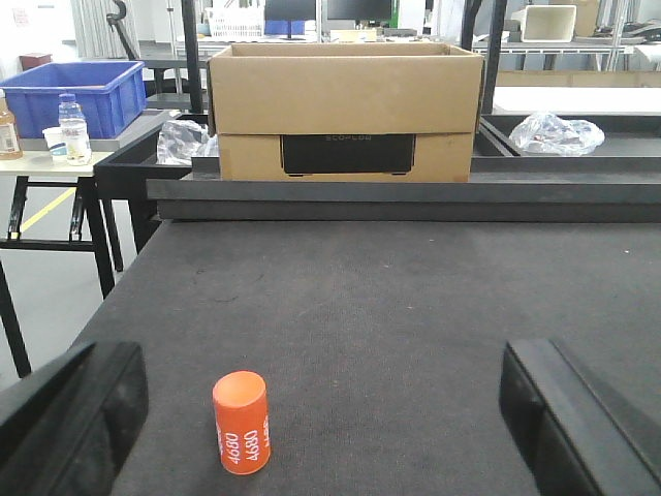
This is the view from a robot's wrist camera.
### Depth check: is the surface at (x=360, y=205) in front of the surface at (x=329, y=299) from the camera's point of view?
No

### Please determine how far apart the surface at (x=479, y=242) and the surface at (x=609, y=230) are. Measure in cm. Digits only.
24.5

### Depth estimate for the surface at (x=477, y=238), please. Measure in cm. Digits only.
88.3

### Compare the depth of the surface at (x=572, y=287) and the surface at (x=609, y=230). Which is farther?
surface at (x=609, y=230)

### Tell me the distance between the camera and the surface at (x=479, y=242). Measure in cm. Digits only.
87.1

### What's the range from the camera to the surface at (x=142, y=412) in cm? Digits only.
10.5

